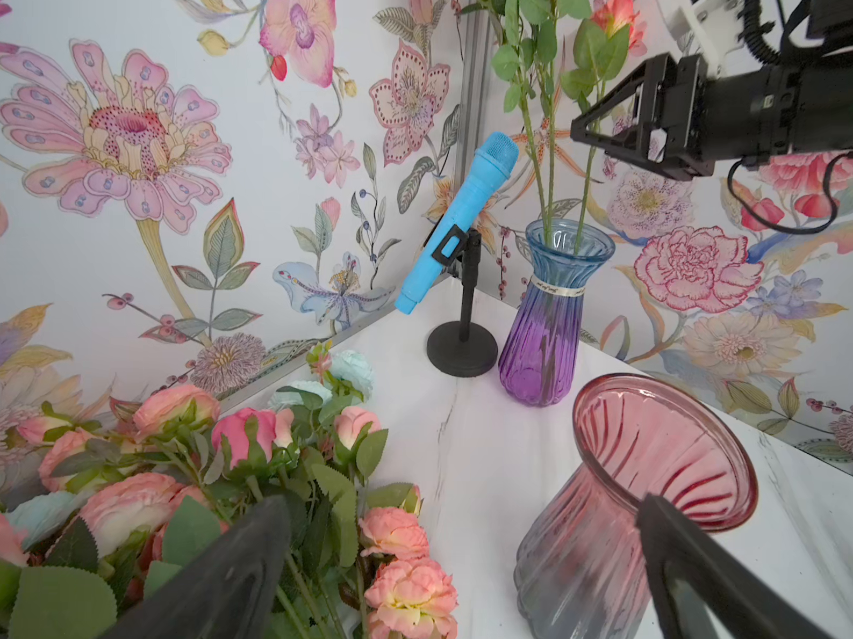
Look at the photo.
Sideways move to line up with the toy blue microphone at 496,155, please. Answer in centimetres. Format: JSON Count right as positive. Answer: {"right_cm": 3.5}
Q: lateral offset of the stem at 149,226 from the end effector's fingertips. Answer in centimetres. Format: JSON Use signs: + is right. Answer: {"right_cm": -30.1}
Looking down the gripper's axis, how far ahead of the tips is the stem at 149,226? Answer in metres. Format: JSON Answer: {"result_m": 0.281}
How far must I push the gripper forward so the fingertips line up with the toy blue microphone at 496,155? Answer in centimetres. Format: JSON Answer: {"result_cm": 37.5}
